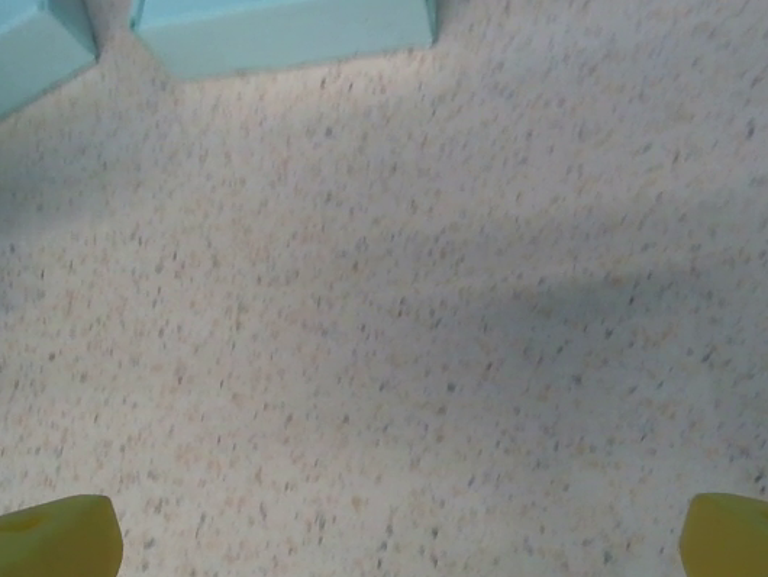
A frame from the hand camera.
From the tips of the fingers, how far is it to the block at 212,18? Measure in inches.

Roughly 10.6 in.

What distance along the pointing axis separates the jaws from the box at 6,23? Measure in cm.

Roughly 27.4 cm.

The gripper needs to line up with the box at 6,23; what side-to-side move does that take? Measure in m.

Left: 0.212 m.

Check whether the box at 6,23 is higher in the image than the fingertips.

Yes.

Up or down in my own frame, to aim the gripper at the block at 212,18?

Up.

